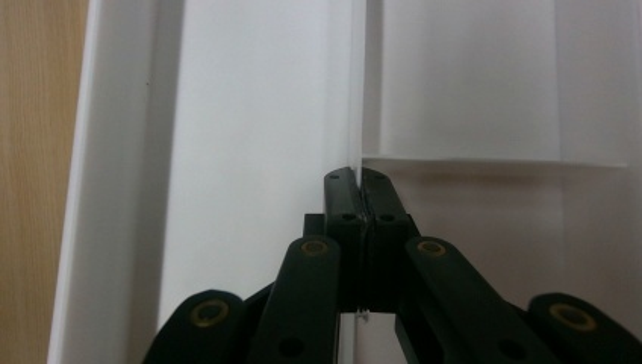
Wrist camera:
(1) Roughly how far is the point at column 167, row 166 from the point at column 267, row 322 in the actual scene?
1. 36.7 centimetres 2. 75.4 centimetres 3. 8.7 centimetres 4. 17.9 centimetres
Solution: 4.
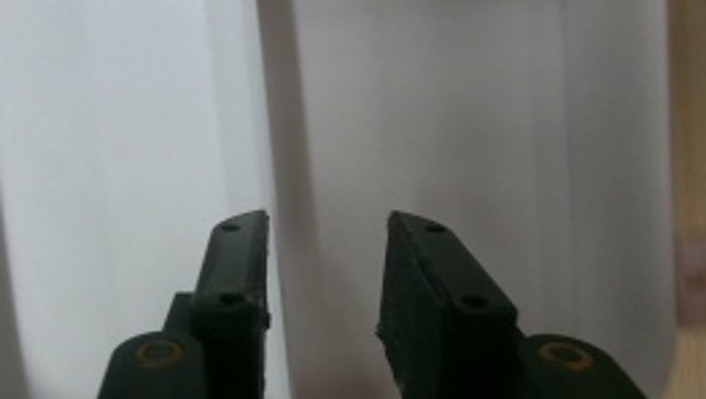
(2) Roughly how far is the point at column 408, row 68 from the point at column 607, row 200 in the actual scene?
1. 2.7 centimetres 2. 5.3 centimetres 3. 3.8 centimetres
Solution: 2.
